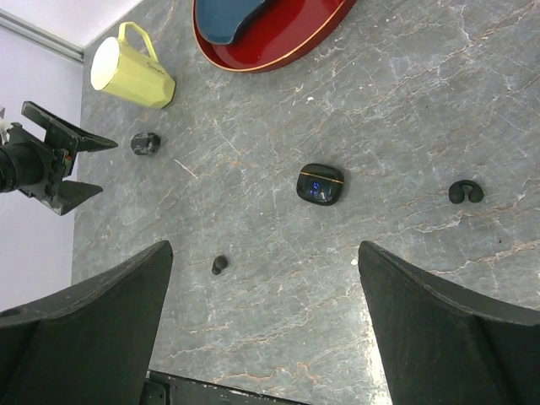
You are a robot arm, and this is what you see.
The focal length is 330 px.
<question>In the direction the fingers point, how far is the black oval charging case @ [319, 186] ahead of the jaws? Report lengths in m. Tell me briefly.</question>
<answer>Roughly 0.166 m.</answer>
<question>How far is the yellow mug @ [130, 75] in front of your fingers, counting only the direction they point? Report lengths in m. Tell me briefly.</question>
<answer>0.382 m forward.</answer>
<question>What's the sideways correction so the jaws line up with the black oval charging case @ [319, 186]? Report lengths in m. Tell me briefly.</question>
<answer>Looks like 0.058 m right.</answer>
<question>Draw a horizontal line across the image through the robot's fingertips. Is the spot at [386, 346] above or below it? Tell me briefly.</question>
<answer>The spot at [386, 346] appears below the robot's fingertips in the image.</answer>
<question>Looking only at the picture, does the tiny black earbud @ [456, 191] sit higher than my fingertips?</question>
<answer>Yes.</answer>
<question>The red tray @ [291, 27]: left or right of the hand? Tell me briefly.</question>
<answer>Right!</answer>
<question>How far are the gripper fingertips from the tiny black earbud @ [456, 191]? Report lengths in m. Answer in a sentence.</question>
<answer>I'd put it at 0.223 m.</answer>
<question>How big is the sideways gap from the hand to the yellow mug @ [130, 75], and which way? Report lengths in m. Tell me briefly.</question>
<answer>About 0.201 m left, I think.</answer>
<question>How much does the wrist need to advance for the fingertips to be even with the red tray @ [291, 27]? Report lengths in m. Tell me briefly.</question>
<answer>Around 0.374 m to go.</answer>
